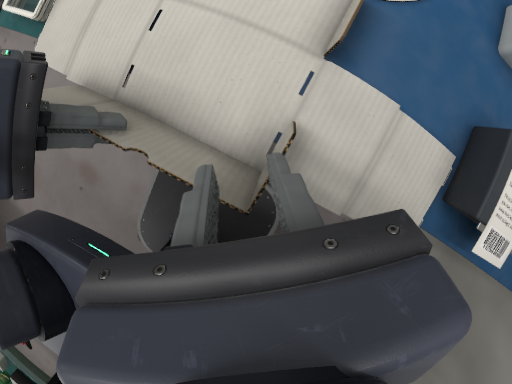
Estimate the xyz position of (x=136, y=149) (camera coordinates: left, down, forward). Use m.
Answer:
(0.099, -0.035, 0.198)

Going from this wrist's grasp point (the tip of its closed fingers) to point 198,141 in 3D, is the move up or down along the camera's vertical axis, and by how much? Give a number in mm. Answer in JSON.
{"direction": "up", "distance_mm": 43}

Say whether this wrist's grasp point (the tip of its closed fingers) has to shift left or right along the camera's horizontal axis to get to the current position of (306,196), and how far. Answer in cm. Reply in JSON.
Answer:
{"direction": "right", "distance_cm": 3.1}

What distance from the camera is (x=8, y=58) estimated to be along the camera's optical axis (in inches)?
3.74

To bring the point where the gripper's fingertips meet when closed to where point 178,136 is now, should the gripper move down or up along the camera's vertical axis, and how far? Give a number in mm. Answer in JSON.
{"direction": "up", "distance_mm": 46}

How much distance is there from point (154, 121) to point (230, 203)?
0.147 meters

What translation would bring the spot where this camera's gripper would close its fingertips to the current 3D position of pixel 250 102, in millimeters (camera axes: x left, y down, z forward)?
(-3, -83, 102)

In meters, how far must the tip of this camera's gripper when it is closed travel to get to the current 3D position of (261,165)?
0.121

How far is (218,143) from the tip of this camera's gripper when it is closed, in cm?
12.7

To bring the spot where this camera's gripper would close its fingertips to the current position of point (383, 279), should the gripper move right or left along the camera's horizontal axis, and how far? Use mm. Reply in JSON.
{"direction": "right", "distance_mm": 40}

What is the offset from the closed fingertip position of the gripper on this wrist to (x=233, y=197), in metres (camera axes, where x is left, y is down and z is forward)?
(0.009, 0.017, 0.041)

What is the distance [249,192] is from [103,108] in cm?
18.0

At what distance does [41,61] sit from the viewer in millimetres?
116

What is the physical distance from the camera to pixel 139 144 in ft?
0.673

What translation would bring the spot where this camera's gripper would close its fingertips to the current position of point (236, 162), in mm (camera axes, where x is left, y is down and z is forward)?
(12, -19, 109)

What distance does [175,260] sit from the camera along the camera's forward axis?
0.243 ft

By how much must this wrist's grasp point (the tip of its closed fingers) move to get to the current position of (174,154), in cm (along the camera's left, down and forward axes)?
(6.3, -2.1, 5.7)

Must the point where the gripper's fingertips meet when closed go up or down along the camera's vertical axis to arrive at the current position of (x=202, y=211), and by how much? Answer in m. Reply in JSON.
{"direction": "down", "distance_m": 0.021}

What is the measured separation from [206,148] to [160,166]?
0.083 m

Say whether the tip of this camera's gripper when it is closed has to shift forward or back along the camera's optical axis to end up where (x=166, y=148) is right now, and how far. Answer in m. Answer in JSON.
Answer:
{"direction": "forward", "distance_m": 0.060}
